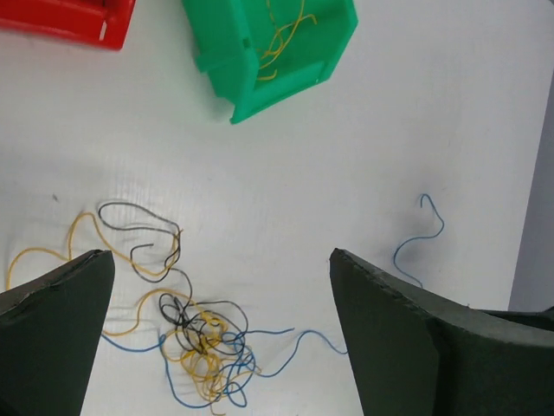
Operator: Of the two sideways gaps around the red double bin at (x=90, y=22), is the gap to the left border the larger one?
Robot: no
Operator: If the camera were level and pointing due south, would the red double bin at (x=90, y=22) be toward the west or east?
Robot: east
